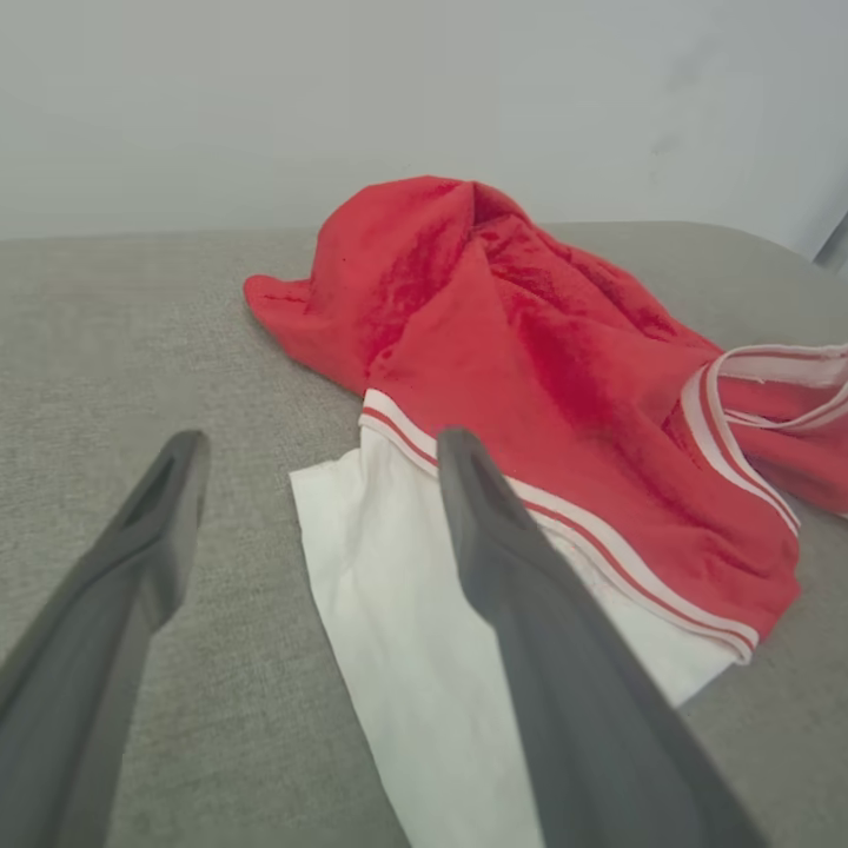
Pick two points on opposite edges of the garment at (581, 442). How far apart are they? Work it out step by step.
Physical size: about 23.9 cm
Opposite edges: (431, 177), (714, 675)
Size in the image = sqrt((714 - 431)^2 + (675 - 177)^2) = 573 px
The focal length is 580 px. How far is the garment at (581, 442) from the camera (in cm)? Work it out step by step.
Depth = focal length * physical size / size in the image = 580 * 23.9 / 573 = 24.2 cm
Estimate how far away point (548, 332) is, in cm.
25.3
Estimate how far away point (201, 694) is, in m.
0.164
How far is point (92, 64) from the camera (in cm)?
45.6
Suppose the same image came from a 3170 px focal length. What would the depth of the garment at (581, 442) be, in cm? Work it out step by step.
Depth = focal length * physical size / size in the image = 3170 * 23.9 / 573 = 132.2 cm
